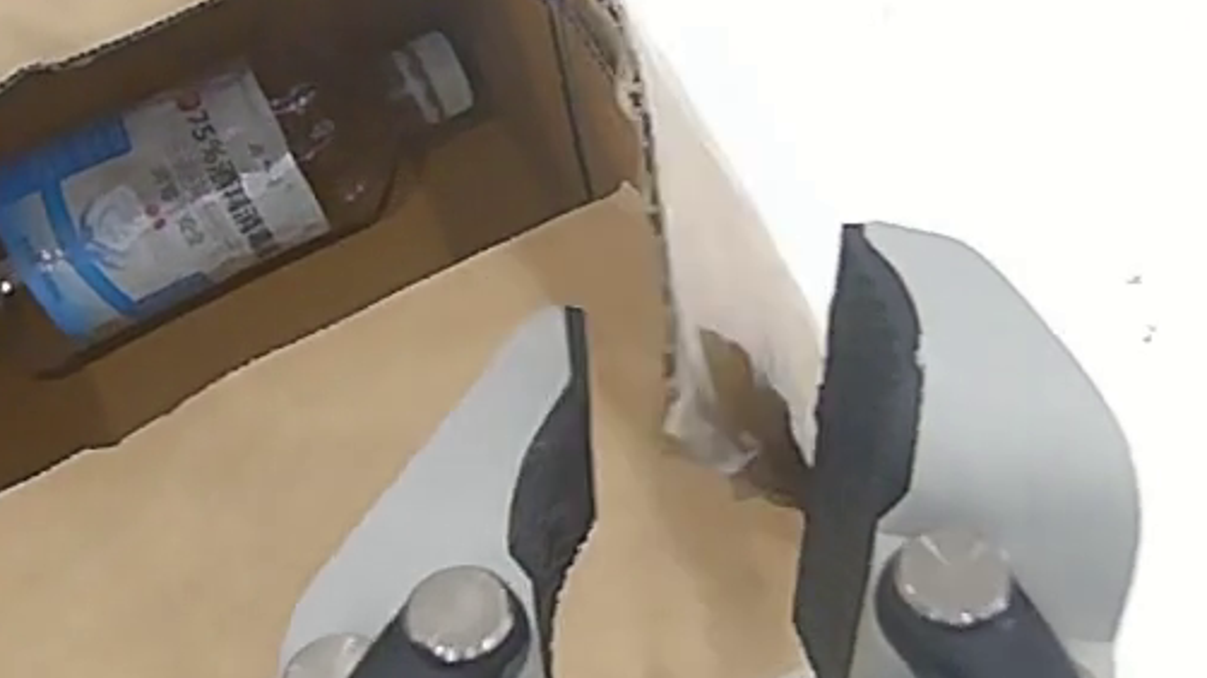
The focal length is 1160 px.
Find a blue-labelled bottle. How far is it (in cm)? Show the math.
Location: (176, 210)
Opposite edges: (170, 93), (252, 269)
Span in pixels = sqrt((252 - 170)^2 + (269 - 93)^2) = 194 px
Physical span ≈ 6.1 cm
Depth = focal length * physical span / span in pixels = 1160 * 6.1 / 194 = 36.5 cm
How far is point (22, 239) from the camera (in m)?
0.350
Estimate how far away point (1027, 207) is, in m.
0.412
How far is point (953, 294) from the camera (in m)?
0.108
